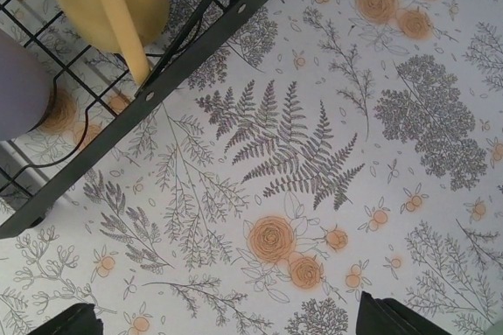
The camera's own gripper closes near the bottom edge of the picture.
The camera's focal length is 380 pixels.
Sideways adjustment for the dish rack at x=26, y=182? Use a full sentence.
Laterally, the dish rack at x=26, y=182 lies away from the gripper tips by 17.7 centimetres to the left.
tool tip to the tan cup at x=114, y=6, distance please
Use a full sentence.
The tan cup at x=114, y=6 sits 20.1 centimetres from the gripper's fingertips.
how much further does the gripper need to advance to be level with the dish rack at x=26, y=182
Use a full sentence.
In the gripper's forward direction, the gap from the tips to the dish rack at x=26, y=182 measures 20.7 centimetres.
